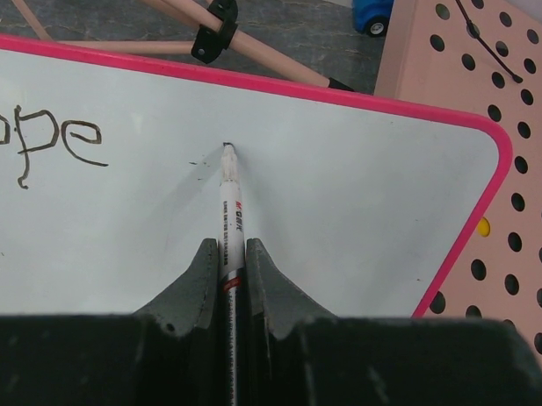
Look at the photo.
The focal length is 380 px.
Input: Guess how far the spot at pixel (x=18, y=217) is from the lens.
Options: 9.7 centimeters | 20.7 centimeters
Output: 20.7 centimeters
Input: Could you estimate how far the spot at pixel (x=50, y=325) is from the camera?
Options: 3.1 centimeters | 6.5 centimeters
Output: 3.1 centimeters
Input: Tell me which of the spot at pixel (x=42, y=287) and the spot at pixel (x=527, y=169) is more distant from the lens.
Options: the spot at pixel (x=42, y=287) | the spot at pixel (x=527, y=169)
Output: the spot at pixel (x=527, y=169)
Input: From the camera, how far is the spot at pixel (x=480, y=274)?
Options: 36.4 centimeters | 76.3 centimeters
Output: 36.4 centimeters
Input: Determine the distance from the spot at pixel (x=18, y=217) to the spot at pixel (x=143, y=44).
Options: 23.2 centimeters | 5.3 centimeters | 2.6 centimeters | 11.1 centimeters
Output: 23.2 centimeters
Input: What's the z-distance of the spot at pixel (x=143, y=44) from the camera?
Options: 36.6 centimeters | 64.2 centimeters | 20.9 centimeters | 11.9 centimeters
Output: 36.6 centimeters
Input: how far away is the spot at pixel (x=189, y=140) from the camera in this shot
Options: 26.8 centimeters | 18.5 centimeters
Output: 18.5 centimeters
